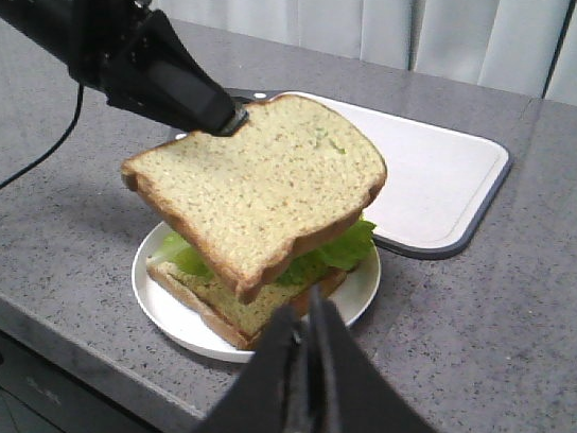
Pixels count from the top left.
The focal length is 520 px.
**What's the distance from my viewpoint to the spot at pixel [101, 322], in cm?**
Approximately 36.9 centimetres.

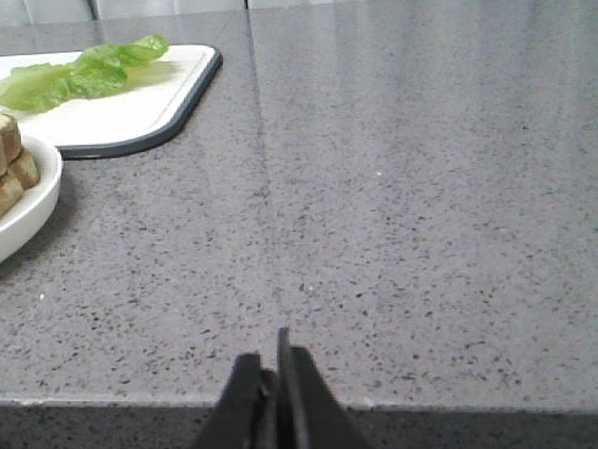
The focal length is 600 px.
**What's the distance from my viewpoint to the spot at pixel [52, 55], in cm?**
Approximately 59.1 centimetres.

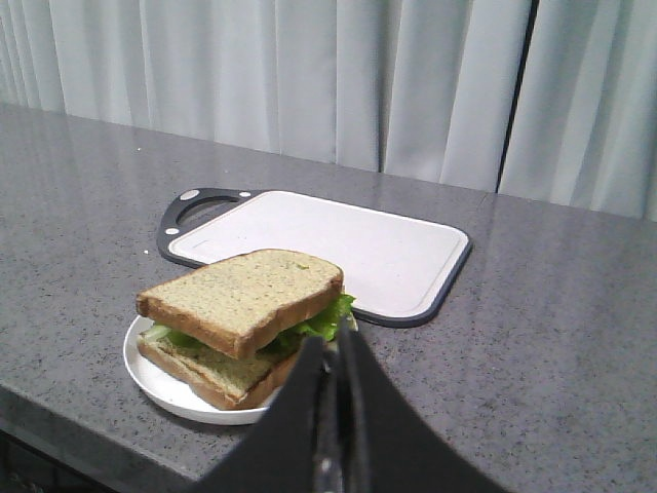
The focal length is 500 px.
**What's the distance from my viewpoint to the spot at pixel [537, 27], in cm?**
Approximately 68.6 centimetres.

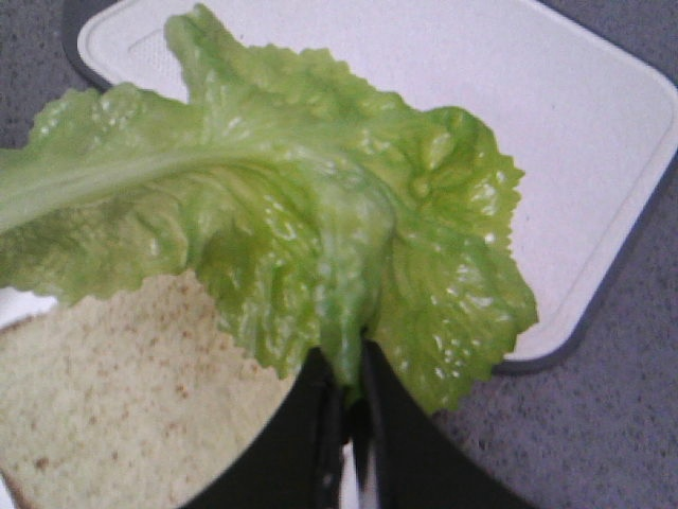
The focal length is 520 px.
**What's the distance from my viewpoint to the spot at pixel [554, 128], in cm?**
Approximately 30.1 centimetres.

